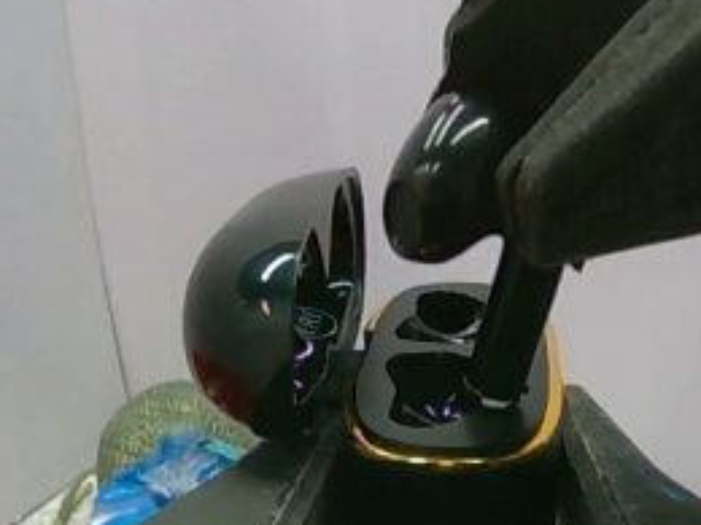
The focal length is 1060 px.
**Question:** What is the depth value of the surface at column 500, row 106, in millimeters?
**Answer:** That's 98 mm.

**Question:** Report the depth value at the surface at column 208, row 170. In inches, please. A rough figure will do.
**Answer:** Depth: 34 in.

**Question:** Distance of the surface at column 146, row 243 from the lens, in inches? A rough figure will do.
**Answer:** 36 in, roughly.

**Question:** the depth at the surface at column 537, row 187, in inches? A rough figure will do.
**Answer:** Approximately 4 in.

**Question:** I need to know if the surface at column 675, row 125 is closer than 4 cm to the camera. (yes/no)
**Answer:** no

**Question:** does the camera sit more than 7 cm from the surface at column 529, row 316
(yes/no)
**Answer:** yes

